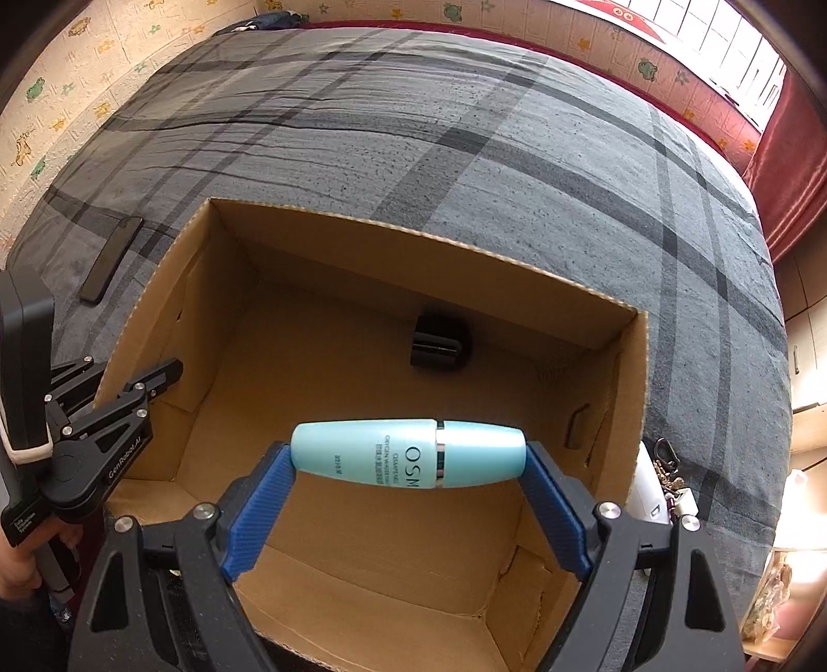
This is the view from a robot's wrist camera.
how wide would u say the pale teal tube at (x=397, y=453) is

around 24 millimetres

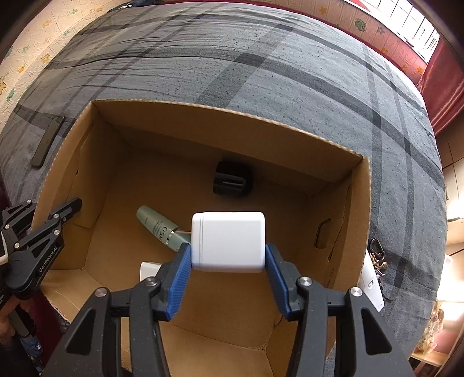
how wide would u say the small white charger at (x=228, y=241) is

around 49 millimetres

